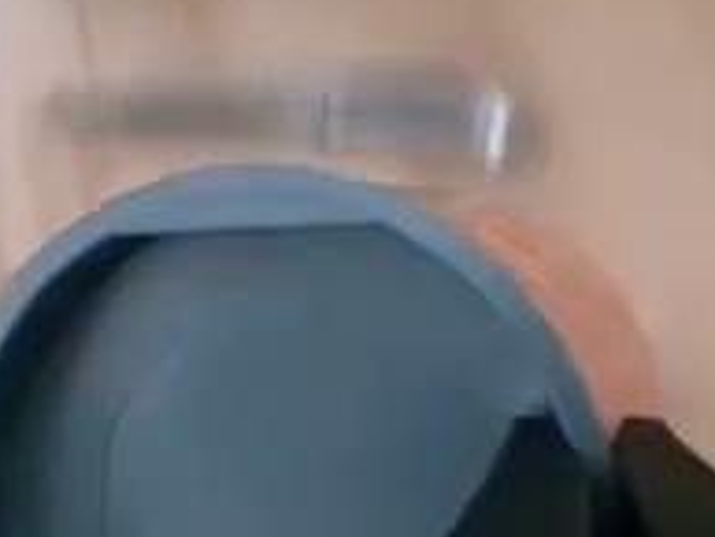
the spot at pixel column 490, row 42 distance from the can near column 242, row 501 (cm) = 24.5
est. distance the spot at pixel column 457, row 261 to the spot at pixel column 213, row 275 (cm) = 2.7
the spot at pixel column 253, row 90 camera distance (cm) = 37.0
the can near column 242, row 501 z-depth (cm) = 11.9
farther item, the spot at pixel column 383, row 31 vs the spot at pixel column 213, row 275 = spot at pixel column 383, row 31
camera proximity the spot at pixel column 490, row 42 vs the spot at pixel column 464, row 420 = spot at pixel column 464, row 420
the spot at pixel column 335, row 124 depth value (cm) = 35.4
